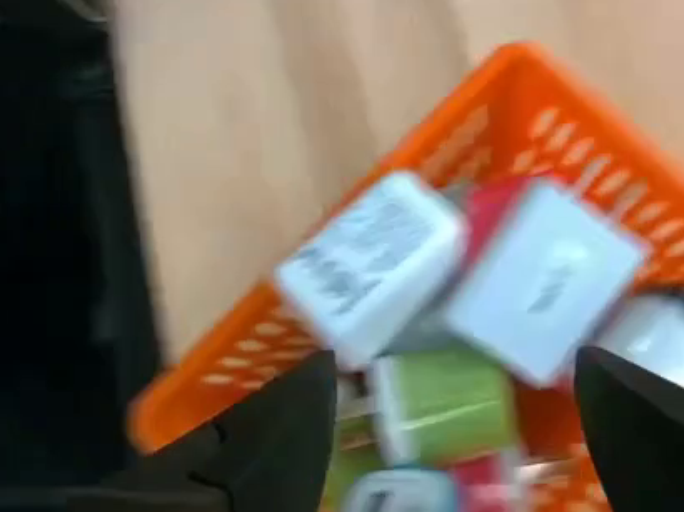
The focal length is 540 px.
Query: To pick up the white charger seen at (x=362, y=276), how wide is it across?
Result: 3.5 centimetres
Query: Tell me how long the white charger seen at (x=362, y=276) is, end to end.
Result: 4.9 centimetres
Query: Find the distance between the white charger seen at (x=362, y=276) and the camera.
Result: 14.0 centimetres
